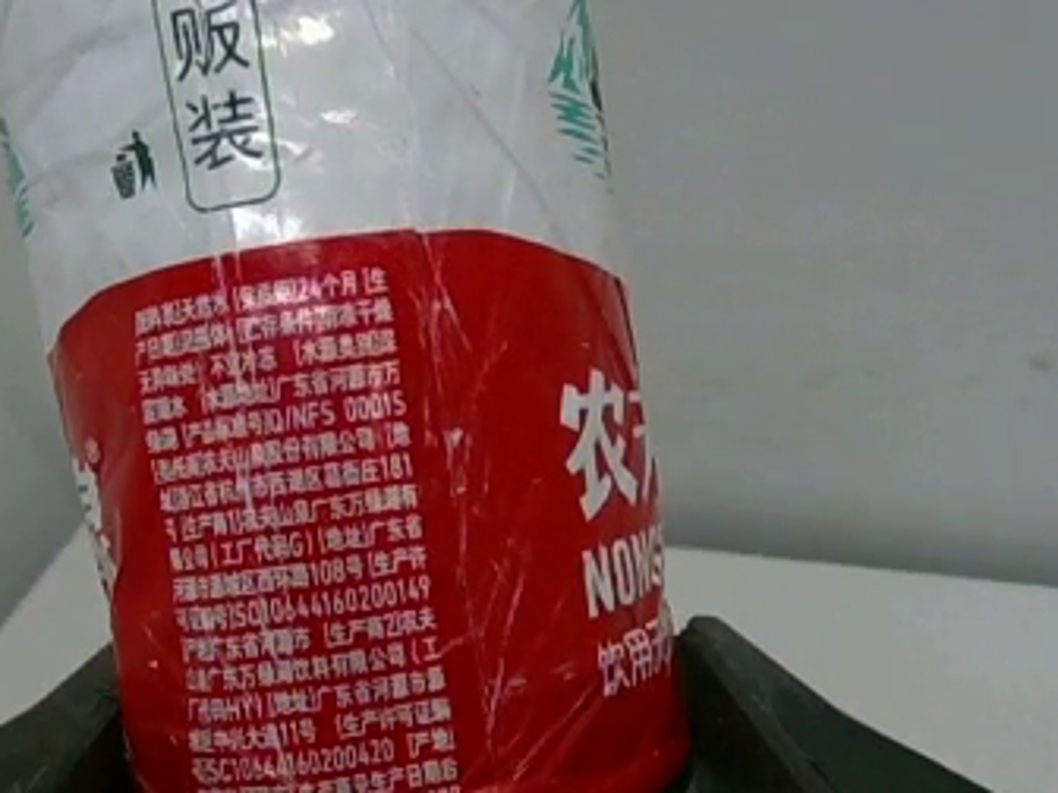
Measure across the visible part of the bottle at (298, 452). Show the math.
True span ≈ 5.2 cm
Opposite edges: (81, 483), (639, 406)
Span in the image = sqrt((639 - 81)^2 + (483 - 406)^2) = 563 px
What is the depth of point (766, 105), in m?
0.523
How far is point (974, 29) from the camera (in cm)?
46.2
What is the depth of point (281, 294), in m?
0.103
